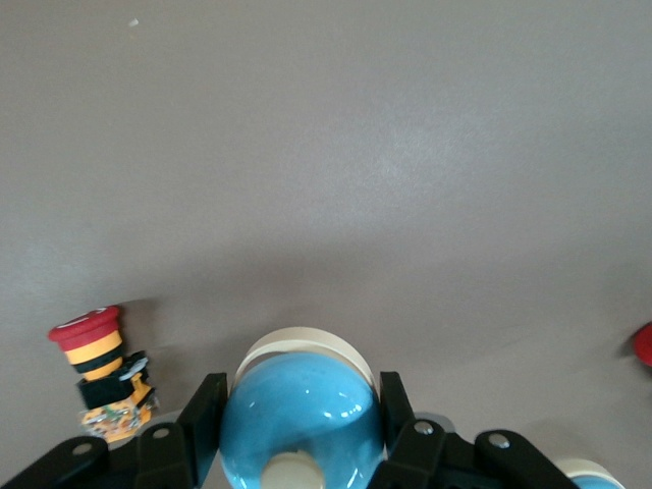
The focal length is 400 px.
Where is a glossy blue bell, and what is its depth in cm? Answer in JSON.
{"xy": [301, 422], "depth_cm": 12.1}
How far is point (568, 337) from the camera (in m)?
0.26
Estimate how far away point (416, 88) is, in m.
0.24
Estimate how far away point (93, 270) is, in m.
0.26
